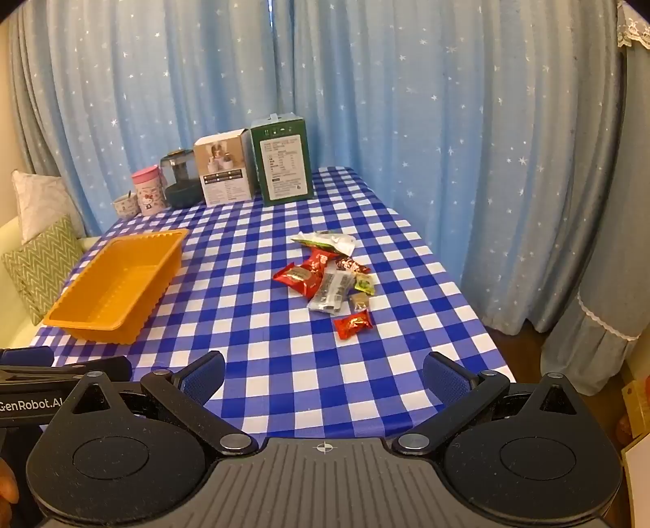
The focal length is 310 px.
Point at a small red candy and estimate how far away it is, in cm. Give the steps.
Location: (353, 323)
Opposite edges: (336, 330), (370, 319)
Apparent size = sqrt((370 - 336)^2 + (330 - 319)^2) = 36 px
Actual size ≈ 4.5 cm
Distance = focal length * actual size / apparent size = 310 * 4.5 / 36 = 38.8 cm
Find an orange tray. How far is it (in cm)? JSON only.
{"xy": [111, 299], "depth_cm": 49.5}
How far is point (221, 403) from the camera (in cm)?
31.7
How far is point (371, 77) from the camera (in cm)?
80.1
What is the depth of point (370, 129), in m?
0.918
